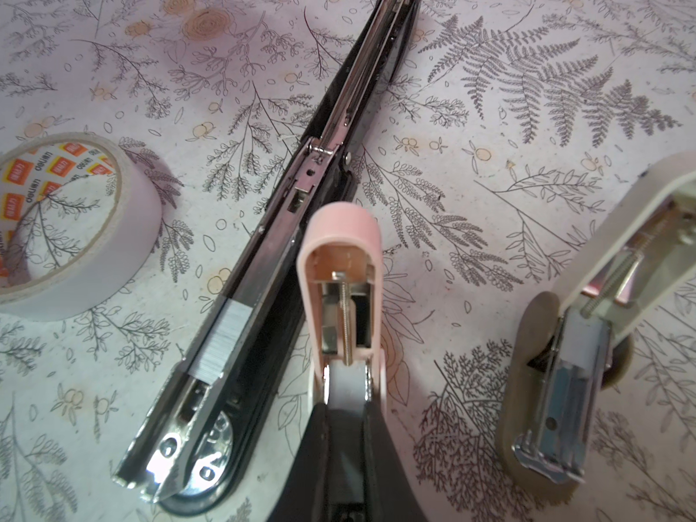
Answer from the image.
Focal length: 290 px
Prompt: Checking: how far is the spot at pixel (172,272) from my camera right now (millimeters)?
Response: Approx. 149 millimeters.

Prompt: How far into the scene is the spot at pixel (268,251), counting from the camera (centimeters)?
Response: Approx. 12.1 centimeters.

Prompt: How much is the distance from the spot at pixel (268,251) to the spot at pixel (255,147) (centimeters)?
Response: Approx. 8.7 centimeters.

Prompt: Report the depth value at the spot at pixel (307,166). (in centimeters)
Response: Approx. 13.7 centimeters.

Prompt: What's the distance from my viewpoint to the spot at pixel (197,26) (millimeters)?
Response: Approx. 226 millimeters.

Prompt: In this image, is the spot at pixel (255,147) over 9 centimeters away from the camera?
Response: Yes.

